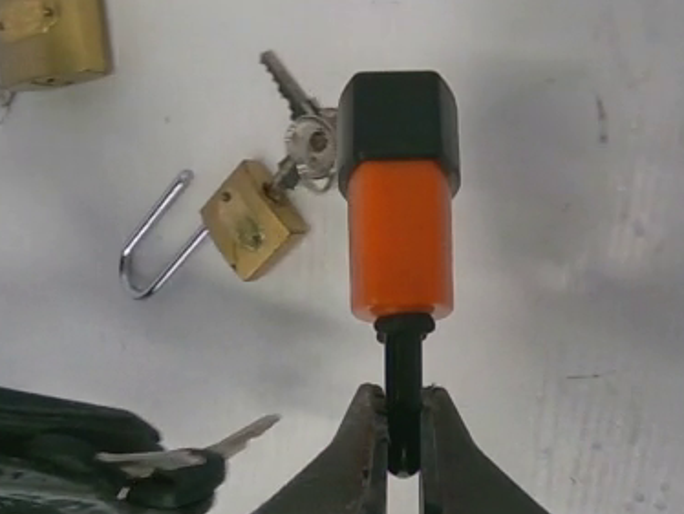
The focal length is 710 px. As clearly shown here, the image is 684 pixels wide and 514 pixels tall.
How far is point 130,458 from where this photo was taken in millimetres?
171

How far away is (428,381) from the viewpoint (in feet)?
0.705

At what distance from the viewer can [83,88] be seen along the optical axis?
280mm

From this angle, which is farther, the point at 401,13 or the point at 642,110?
the point at 401,13

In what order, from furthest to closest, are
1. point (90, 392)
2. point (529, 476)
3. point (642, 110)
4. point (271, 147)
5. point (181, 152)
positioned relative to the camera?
1. point (90, 392)
2. point (181, 152)
3. point (271, 147)
4. point (529, 476)
5. point (642, 110)

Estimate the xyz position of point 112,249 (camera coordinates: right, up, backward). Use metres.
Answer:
(-0.087, 0.002, -0.282)

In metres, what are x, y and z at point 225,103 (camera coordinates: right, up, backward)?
(-0.038, 0.050, -0.245)

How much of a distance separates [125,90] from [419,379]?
187 mm

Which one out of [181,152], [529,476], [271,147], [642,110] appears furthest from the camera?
[181,152]

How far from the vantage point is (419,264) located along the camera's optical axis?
0.404 ft

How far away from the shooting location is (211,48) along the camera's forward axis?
24.6 centimetres

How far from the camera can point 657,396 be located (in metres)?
0.179

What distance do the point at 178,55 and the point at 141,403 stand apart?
131mm

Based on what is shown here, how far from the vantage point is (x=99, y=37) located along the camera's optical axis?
0.264 meters

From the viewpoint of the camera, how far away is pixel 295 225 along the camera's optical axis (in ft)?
0.746

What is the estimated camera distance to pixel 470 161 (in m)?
0.201

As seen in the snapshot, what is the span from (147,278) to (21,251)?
7.2 cm

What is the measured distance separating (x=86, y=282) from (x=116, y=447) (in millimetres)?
135

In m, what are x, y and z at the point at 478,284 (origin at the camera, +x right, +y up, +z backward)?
(0.039, -0.008, -0.203)

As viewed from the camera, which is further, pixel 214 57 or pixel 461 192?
pixel 214 57

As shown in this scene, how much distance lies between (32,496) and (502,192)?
0.451 ft

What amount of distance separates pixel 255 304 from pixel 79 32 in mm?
111

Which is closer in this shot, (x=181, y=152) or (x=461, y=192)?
(x=461, y=192)
